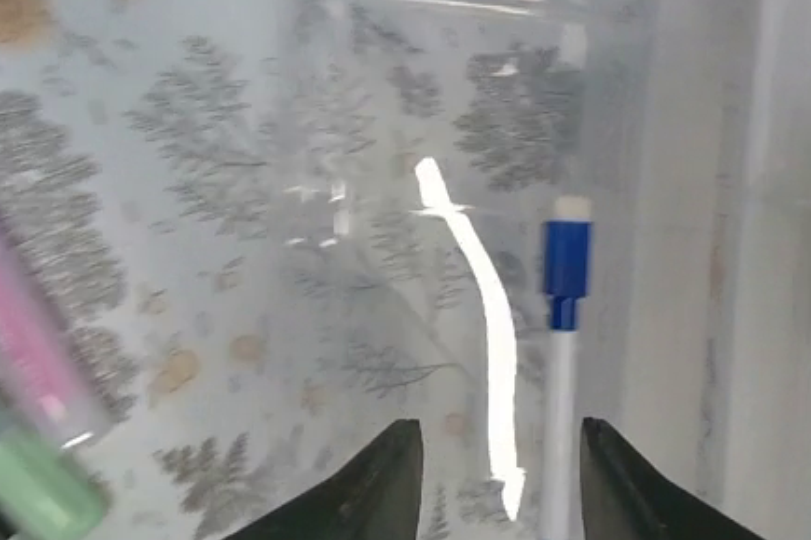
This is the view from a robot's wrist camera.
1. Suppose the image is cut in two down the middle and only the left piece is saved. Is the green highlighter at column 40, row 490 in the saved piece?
Yes.
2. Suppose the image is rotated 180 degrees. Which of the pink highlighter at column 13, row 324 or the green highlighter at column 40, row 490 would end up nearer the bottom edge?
The pink highlighter.
